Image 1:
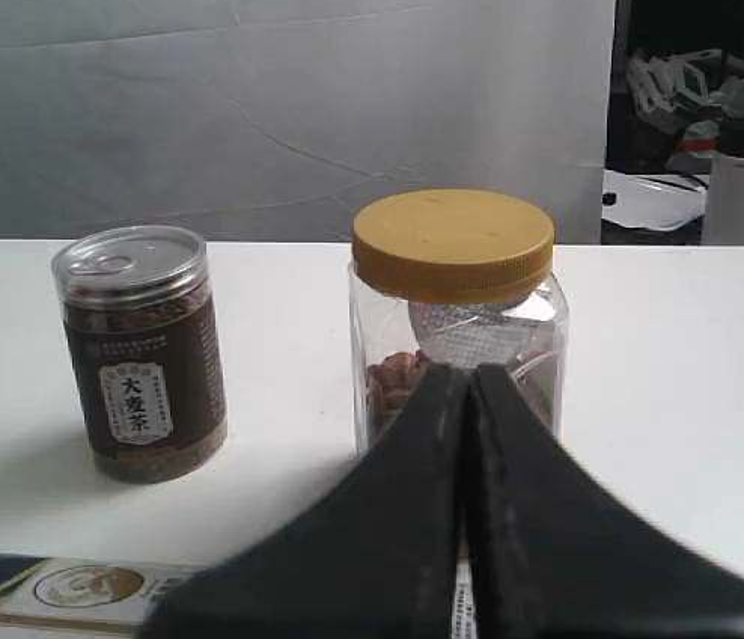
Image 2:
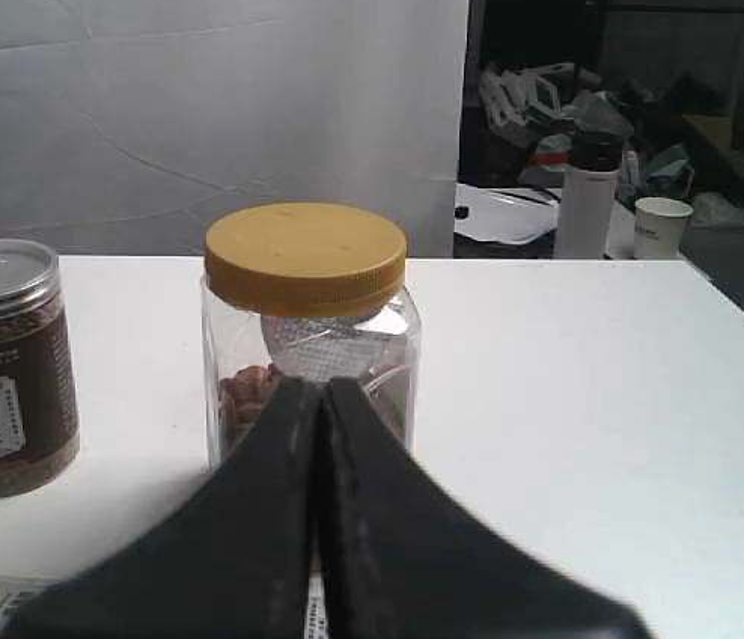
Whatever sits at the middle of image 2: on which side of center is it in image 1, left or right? right
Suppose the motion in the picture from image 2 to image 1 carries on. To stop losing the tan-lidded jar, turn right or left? right
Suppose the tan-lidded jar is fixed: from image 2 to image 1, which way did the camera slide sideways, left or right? left
